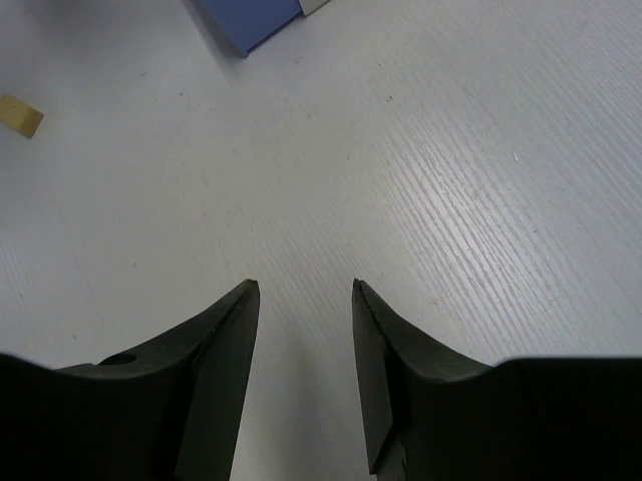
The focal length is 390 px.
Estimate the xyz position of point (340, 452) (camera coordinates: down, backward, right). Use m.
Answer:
(0.120, -0.227, 0.011)

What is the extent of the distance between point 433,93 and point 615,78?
0.322 ft

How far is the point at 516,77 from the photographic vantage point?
0.757 ft

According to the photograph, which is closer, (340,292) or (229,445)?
(229,445)

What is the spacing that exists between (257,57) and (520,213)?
0.202m

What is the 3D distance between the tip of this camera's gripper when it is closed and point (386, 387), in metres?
0.076

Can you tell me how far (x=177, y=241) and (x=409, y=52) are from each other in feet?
0.649

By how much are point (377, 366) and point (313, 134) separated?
7.75 inches

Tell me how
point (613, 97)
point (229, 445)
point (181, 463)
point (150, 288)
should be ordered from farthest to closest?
point (150, 288)
point (613, 97)
point (229, 445)
point (181, 463)

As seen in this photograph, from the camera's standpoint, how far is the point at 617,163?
0.212m

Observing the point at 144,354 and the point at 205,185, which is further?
the point at 205,185

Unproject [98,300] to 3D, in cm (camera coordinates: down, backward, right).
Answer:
(3.9, -28.0, -16.0)

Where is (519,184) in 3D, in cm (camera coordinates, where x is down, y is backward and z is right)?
(-3.5, -22.3, 11.3)

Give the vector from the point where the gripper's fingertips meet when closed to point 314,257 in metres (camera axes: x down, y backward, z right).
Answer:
(-0.010, -0.097, 0.002)

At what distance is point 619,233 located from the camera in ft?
0.681

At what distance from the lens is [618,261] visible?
206 mm

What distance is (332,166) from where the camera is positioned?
25.1 centimetres

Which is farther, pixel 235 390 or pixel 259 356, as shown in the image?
pixel 259 356

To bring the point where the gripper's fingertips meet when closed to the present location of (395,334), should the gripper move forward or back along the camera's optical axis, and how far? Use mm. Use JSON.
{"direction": "back", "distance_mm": 56}

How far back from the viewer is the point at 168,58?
0.293 metres

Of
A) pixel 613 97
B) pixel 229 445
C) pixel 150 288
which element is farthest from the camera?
pixel 150 288

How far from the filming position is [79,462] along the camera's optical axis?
4.6 cm

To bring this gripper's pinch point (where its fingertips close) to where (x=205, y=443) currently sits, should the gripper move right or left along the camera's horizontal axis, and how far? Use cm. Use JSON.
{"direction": "left", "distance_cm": 1.8}

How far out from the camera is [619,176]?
8.31 inches

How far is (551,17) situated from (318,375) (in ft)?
0.834

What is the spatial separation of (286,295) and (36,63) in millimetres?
294

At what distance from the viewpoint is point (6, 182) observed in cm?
31.6
